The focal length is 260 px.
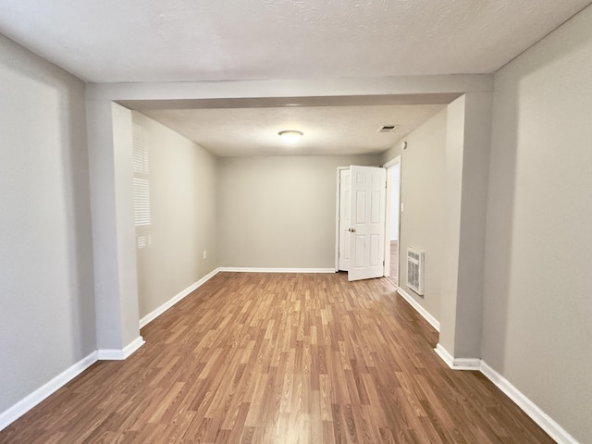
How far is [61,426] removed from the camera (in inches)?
63.9

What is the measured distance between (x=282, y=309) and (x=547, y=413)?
253 cm

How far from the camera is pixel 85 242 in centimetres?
222

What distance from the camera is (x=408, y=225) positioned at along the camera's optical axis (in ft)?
12.6

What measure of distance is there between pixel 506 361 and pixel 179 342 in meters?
2.78

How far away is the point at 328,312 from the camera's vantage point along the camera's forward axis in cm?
338

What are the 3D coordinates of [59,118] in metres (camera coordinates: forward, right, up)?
(1.99, -1.79, 0.78)

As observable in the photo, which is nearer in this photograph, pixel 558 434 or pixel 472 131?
pixel 558 434

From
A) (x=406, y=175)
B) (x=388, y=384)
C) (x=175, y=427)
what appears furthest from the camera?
(x=406, y=175)

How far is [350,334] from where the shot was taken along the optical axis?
9.14 feet

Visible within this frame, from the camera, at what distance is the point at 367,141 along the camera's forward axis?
409 centimetres

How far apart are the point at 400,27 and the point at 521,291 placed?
6.14ft

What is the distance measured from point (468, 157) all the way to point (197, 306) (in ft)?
11.4

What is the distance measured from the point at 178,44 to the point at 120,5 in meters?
0.37

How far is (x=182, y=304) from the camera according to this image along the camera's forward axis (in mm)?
3609

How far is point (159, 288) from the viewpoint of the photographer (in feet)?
10.9

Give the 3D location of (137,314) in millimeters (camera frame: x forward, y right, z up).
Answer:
(2572, -1548, -907)

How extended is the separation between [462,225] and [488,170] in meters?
0.47

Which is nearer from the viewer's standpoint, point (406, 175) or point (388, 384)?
point (388, 384)

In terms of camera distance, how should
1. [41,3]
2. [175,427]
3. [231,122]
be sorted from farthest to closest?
[231,122]
[175,427]
[41,3]

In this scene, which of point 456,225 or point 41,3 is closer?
point 41,3

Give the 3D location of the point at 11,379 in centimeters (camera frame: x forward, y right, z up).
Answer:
(164, -177, -98)

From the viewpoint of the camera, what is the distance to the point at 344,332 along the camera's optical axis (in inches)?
111
